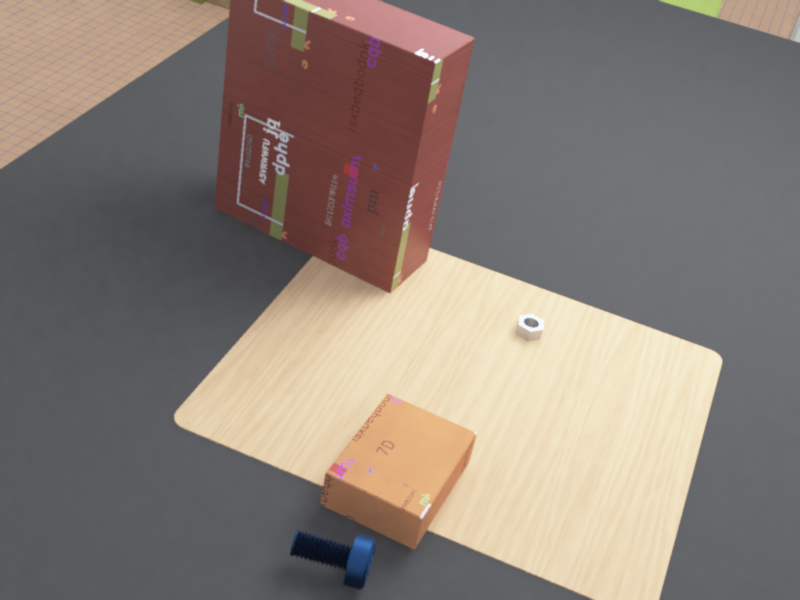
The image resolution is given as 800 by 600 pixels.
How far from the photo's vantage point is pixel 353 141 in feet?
2.756

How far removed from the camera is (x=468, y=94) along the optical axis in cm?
119.2

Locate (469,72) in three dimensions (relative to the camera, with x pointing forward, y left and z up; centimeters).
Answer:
(123.5, -7.5, 24.6)

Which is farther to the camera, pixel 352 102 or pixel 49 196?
pixel 49 196

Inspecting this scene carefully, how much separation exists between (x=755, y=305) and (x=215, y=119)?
0.513m

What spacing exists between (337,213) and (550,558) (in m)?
0.320

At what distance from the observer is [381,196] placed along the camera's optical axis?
0.851m

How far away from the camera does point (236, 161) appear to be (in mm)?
909

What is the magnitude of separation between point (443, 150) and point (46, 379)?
1.083 feet

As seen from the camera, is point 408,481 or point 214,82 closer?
point 408,481

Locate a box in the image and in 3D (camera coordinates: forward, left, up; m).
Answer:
(340,129), at (0.841, 0.044, 0.126)

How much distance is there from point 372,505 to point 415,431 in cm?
6.5

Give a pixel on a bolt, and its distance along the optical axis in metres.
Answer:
(338, 555), 0.654 metres

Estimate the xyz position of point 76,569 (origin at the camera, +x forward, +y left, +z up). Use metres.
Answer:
(0.641, 0.182, -0.151)

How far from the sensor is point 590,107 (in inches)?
47.81

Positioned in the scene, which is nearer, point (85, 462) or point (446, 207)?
point (85, 462)

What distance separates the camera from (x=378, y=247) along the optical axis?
0.875 m

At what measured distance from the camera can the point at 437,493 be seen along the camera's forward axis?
0.691 meters

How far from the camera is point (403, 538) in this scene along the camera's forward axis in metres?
0.689
